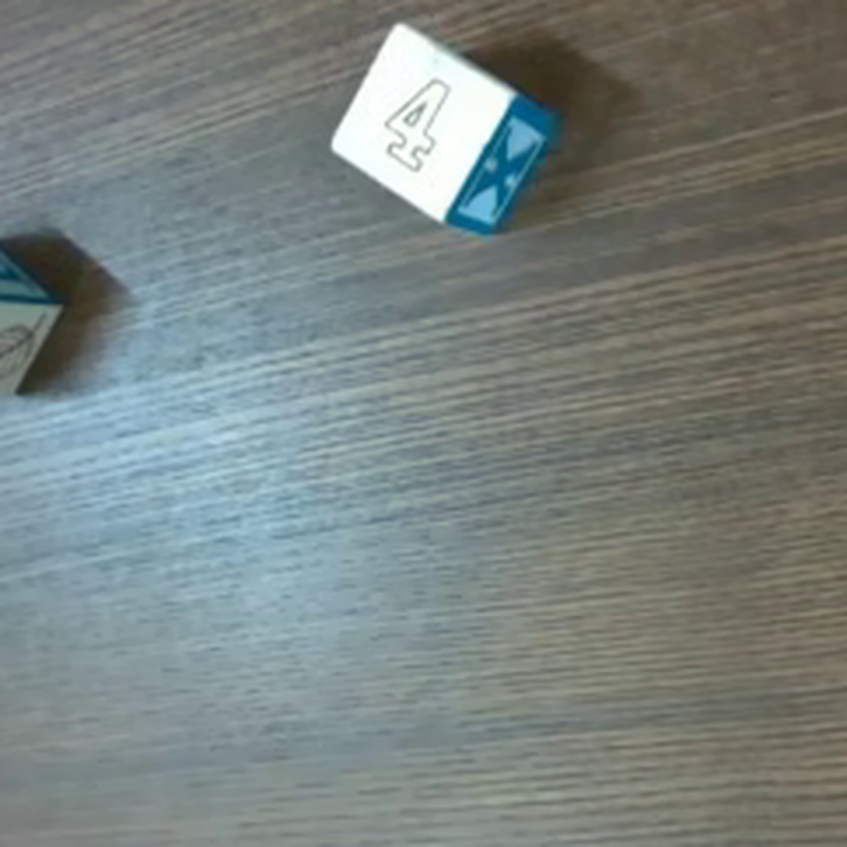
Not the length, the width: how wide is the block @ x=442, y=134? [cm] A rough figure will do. Looks like 4 centimeters.
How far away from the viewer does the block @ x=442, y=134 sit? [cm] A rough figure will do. Approximately 23 centimeters.
